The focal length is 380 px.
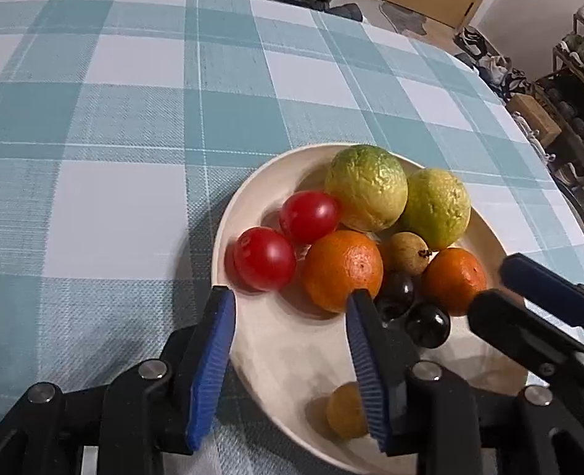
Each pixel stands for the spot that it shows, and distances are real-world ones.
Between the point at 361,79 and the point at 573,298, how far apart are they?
27.9 centimetres

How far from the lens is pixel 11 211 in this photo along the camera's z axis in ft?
0.53

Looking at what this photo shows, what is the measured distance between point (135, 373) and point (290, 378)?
0.304 feet

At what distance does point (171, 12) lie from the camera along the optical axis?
309mm

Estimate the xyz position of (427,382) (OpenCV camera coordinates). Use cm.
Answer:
(2.9, 3.2, 7.4)

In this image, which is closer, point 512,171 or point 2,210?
point 2,210

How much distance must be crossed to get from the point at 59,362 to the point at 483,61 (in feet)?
7.34

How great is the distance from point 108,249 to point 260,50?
0.769 ft

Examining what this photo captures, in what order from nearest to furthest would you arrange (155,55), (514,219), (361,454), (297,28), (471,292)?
(361,454) < (471,292) < (155,55) < (514,219) < (297,28)

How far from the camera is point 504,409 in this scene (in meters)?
0.07

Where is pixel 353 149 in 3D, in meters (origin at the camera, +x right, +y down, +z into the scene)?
(0.034, -0.048, 0.205)

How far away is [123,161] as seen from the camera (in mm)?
205

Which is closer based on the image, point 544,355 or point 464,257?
point 544,355

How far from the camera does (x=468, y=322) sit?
0.436ft

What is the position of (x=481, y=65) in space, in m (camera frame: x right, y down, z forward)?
(1.039, -0.914, 1.726)

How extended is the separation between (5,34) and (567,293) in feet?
1.45

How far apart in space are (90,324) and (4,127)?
14.5 centimetres

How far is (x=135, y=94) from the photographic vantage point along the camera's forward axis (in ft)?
0.77

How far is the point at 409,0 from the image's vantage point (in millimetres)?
1923

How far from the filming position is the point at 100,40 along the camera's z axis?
256mm

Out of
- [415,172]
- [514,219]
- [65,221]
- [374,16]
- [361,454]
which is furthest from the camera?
[374,16]

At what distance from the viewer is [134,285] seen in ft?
0.56

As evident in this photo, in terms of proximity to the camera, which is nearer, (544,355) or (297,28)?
(544,355)
